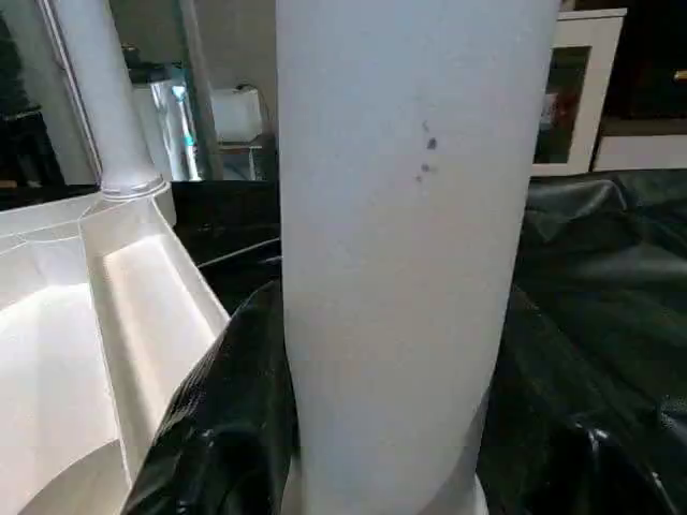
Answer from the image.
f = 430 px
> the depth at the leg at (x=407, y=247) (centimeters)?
6.3 centimeters
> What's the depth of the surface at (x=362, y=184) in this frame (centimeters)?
6.1 centimeters
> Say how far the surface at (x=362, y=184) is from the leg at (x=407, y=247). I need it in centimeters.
1.1 centimeters
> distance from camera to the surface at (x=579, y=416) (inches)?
2.5 inches
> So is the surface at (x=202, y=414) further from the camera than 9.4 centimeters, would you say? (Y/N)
N
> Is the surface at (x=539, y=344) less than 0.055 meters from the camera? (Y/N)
N
